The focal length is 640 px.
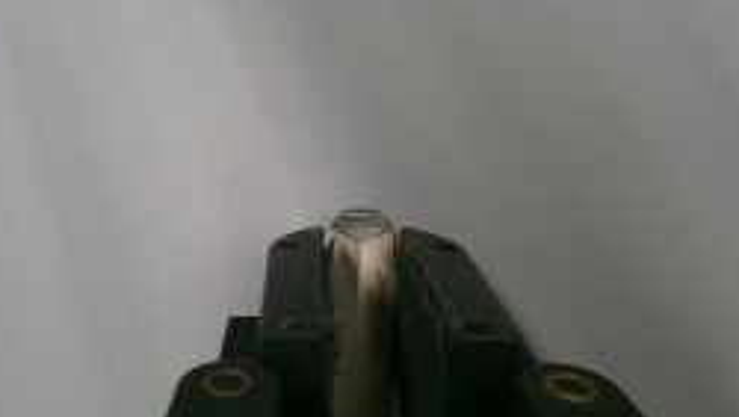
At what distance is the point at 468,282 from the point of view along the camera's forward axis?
83 millimetres

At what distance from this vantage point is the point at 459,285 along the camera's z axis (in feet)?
0.267

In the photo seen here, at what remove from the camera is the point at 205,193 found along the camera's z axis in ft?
0.391

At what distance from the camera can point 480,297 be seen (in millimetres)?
79

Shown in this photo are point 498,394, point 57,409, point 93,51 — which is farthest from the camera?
point 93,51

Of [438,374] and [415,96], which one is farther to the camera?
[415,96]

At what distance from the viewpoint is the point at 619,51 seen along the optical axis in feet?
0.445

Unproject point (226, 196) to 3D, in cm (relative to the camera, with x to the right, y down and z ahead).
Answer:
(-2.7, -0.2, 11.9)

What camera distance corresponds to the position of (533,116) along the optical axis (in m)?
0.129

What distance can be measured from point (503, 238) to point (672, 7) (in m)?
0.063

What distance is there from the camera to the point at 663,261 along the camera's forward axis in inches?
4.72

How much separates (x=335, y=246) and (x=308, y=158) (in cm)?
3.4

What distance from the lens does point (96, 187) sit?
0.118m

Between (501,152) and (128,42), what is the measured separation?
79 millimetres

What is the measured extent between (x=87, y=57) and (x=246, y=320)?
0.075 metres

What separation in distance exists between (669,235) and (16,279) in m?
0.119

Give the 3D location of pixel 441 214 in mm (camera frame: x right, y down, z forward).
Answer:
(13, 1, 121)

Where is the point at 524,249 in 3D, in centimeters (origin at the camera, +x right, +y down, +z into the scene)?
(2.7, 0.8, 11.9)

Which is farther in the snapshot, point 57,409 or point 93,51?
point 93,51

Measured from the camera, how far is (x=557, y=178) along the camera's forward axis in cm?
12.5

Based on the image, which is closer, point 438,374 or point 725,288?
point 438,374

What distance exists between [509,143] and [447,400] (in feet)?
0.221

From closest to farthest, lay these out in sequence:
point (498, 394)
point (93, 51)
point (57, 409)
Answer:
point (498, 394)
point (57, 409)
point (93, 51)
